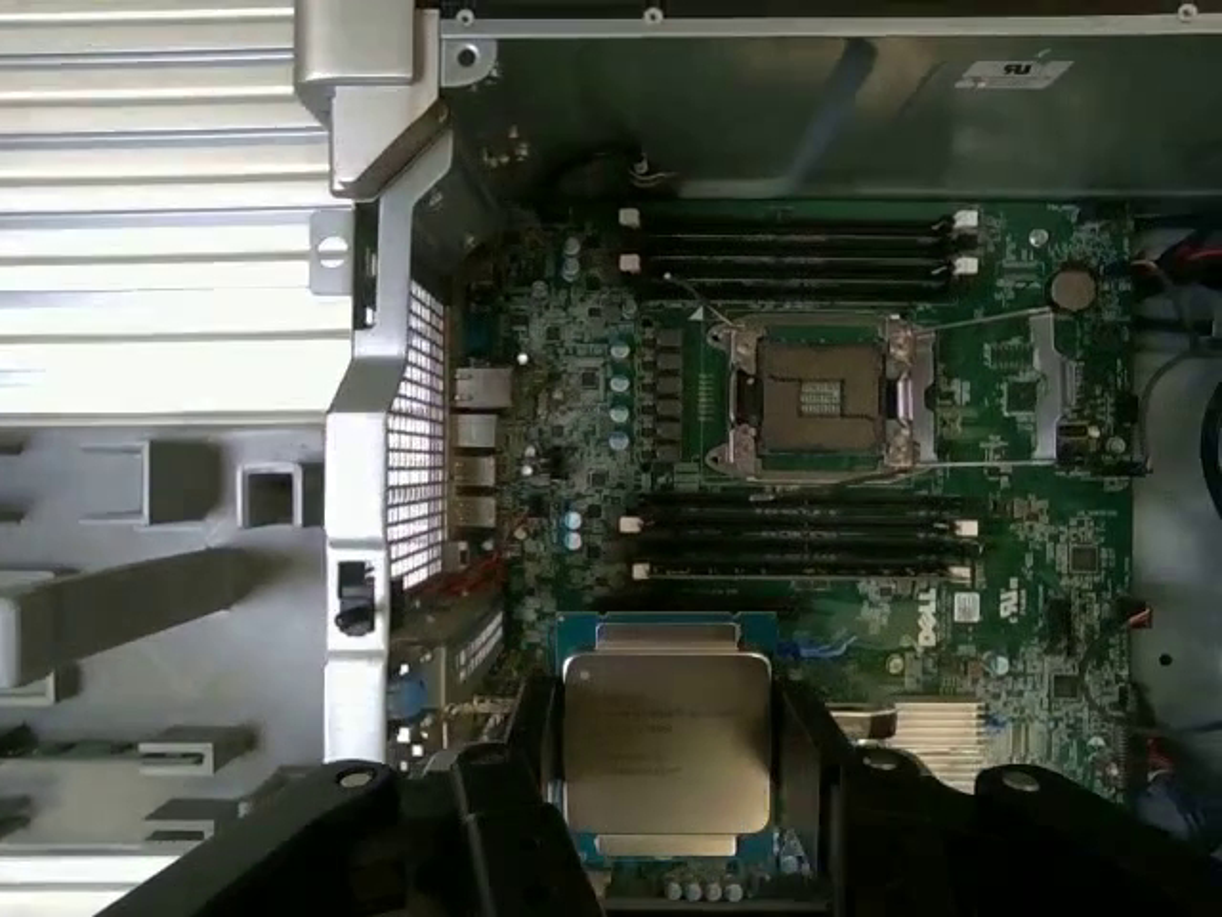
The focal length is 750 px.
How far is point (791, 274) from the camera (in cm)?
34.4
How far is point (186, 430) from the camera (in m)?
0.368
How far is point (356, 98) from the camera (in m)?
0.202
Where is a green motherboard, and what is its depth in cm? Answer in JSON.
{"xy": [631, 396], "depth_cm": 35.0}
